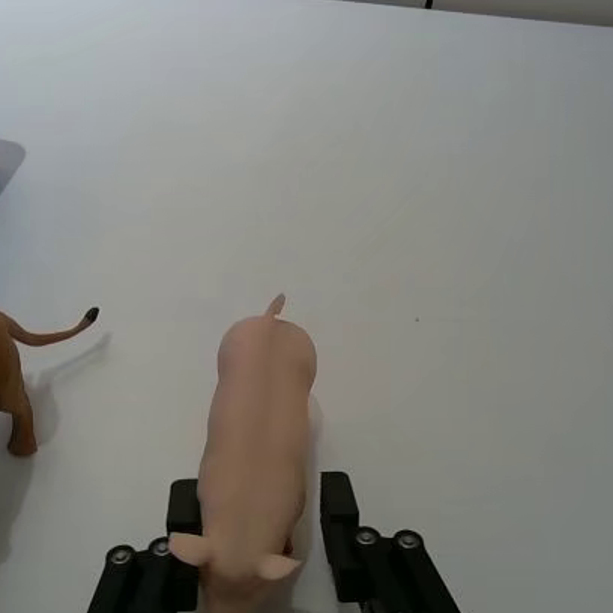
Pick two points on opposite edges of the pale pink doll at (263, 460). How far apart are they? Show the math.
True span ≈ 3.0 cm
Endpoints: (203, 454), (308, 465)
Span in pixels = √((308 − 203)² + (465 − 454)²) = 106 px
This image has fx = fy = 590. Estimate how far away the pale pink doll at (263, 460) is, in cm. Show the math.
Depth = focal length × true span / span in pixels = 590 × 3.0 / 106 = 16.7 cm
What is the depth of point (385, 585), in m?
0.135
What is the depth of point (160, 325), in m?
0.233
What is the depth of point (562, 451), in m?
0.199
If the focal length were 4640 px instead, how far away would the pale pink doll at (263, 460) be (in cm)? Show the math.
Depth = focal length × true span / span in pixels = 4640 × 3.0 / 106 = 131.3 cm
